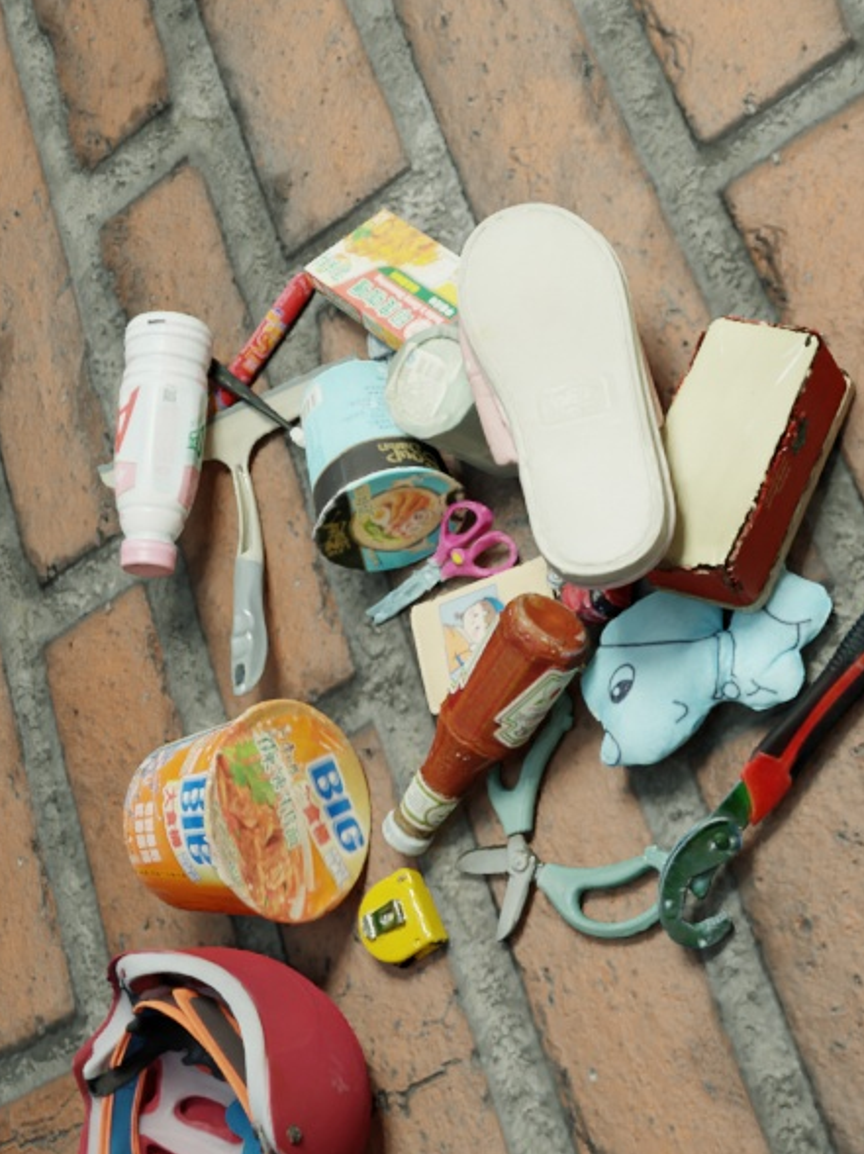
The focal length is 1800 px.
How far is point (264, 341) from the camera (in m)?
1.388
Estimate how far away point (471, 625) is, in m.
1.205
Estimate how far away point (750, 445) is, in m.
1.047
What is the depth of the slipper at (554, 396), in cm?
109.5
